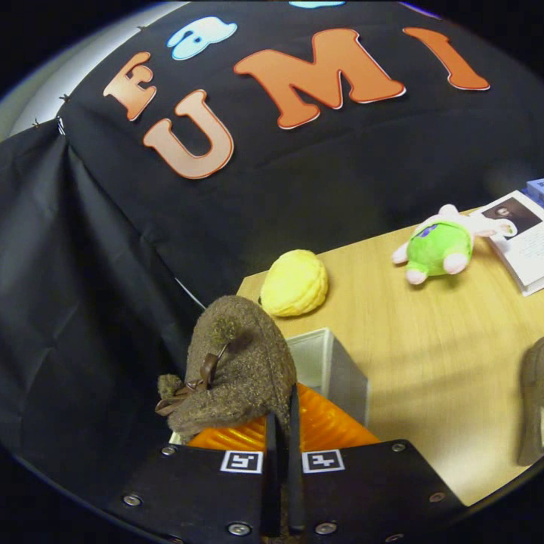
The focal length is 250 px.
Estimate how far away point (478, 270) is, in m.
0.366
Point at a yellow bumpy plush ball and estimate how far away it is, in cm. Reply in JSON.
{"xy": [293, 282], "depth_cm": 49.9}
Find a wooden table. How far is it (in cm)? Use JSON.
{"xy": [452, 355], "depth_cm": 29.5}
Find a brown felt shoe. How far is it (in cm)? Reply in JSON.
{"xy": [240, 370], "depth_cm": 12.6}
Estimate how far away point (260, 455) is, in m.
0.064
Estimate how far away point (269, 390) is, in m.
0.116
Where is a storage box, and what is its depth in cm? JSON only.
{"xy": [335, 366], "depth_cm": 23.2}
